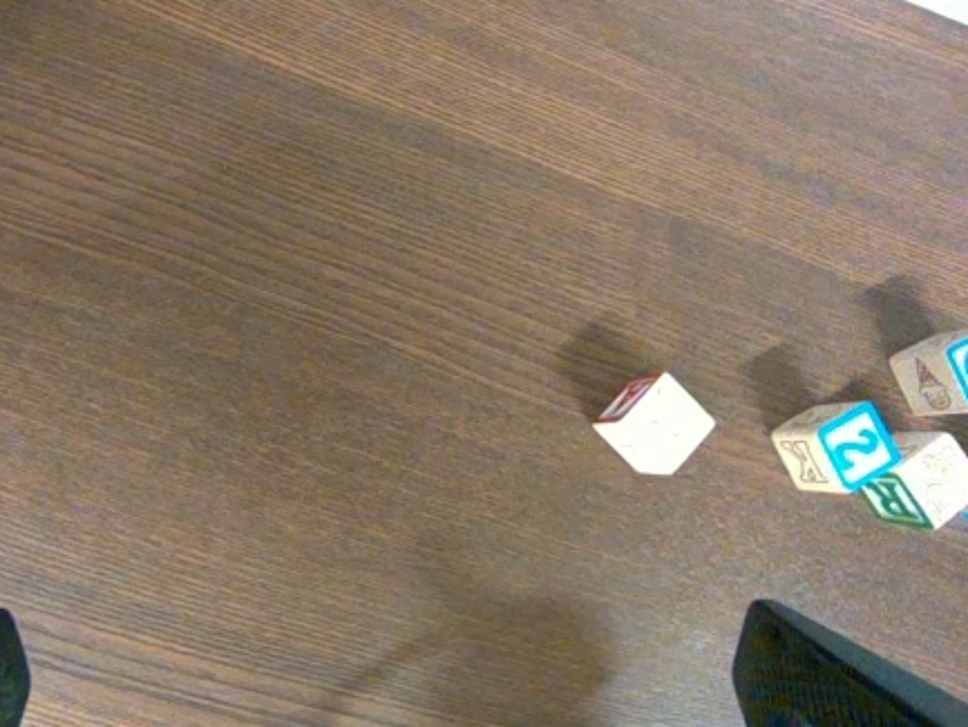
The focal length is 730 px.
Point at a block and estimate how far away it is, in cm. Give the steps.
Position in the image: (656, 423)
Opposite edges: (621, 391), (687, 457)
Span in the image = sqrt((687 - 621)^2 + (457 - 391)^2) = 93 px
Actual span: about 3.8 cm
Depth = focal length * actual span / span in the image = 730 * 3.8 / 93 = 29.8 cm
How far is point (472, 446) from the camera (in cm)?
31.5
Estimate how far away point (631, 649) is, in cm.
31.5
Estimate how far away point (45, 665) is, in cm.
28.7
